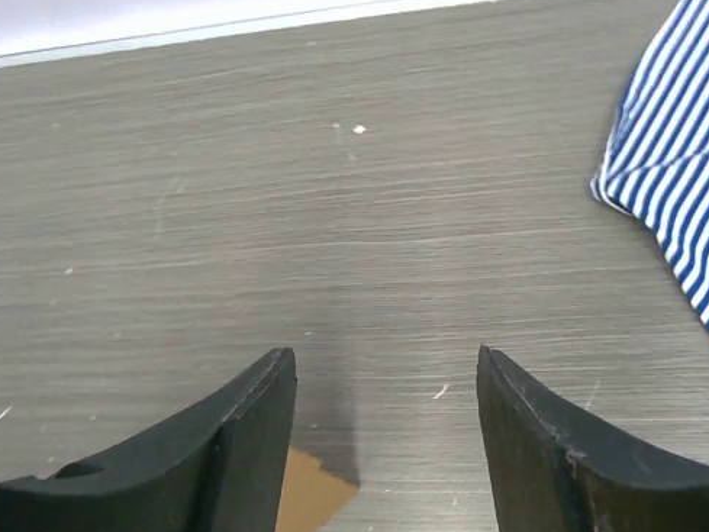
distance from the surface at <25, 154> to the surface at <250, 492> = 526 millimeters
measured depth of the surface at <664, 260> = 355 millimeters
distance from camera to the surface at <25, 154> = 527 millimeters
